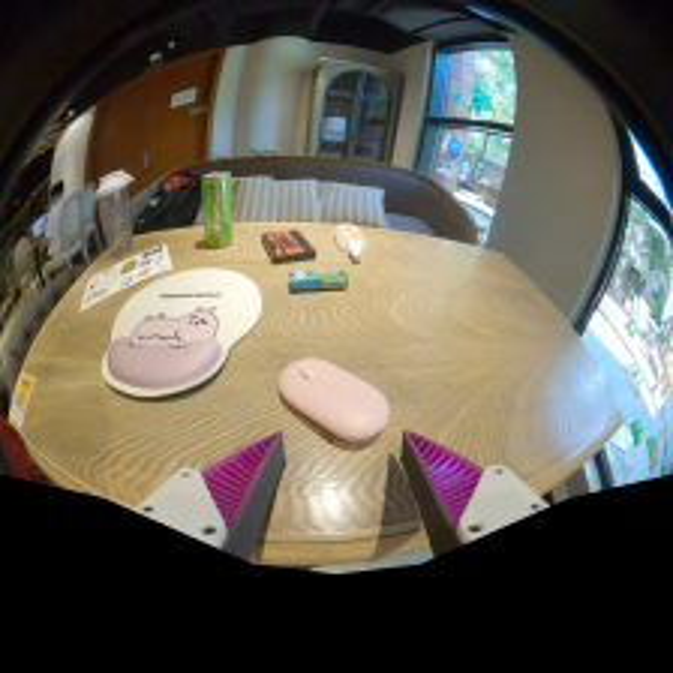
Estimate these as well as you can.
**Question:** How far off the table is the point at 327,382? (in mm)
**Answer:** 17 mm

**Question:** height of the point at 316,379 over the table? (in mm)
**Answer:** 17 mm

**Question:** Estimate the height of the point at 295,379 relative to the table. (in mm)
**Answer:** 16 mm

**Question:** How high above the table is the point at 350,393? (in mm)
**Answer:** 17 mm

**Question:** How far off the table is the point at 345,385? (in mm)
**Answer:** 17 mm

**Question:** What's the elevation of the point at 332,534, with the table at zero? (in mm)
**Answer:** 0 mm

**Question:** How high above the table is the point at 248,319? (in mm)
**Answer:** 0 mm

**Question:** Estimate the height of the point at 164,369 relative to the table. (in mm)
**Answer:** 18 mm

